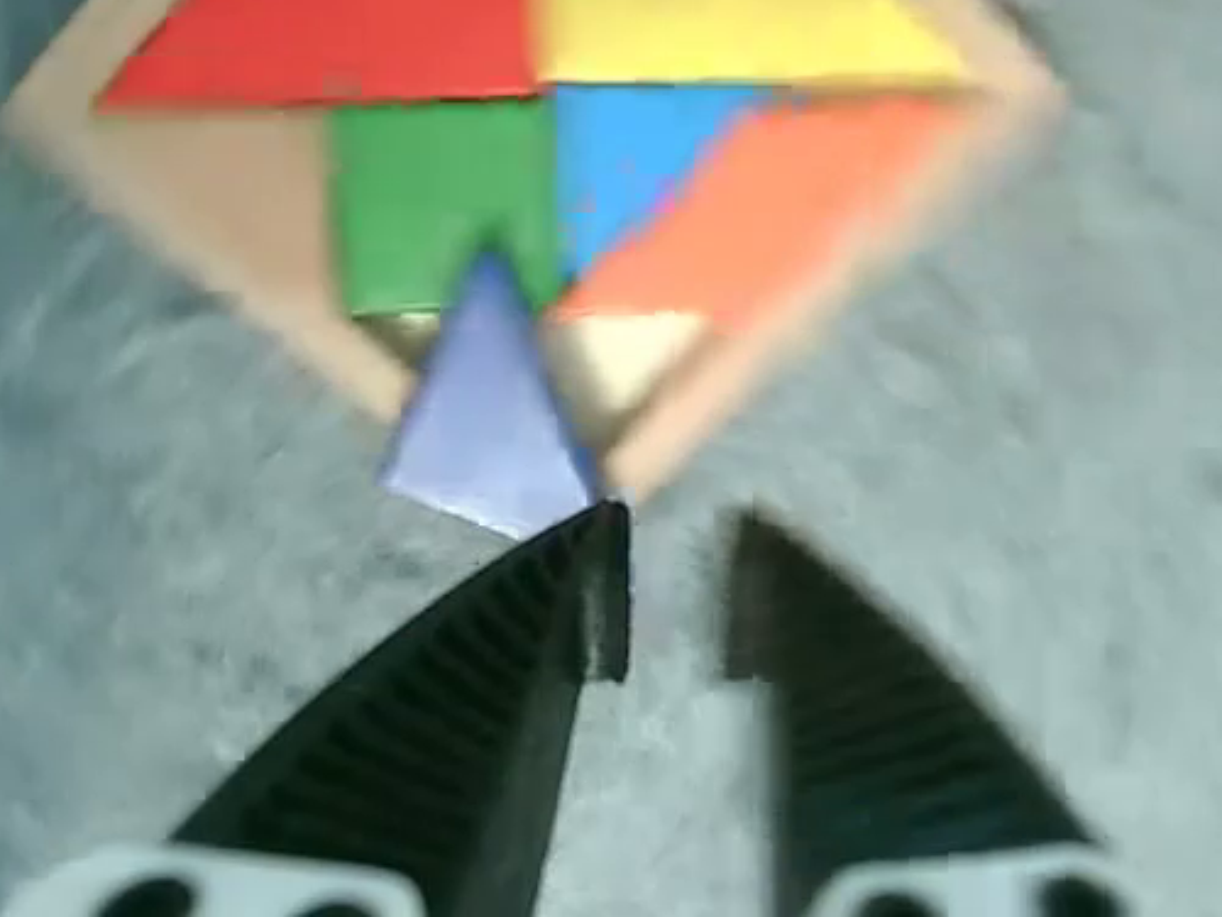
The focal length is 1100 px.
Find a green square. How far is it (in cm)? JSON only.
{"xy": [438, 182], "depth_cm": 17.9}
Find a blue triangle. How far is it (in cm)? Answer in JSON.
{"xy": [487, 451], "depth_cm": 19.1}
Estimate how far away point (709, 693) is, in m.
0.229
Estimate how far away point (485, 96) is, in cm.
17.5
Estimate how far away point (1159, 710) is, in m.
0.240
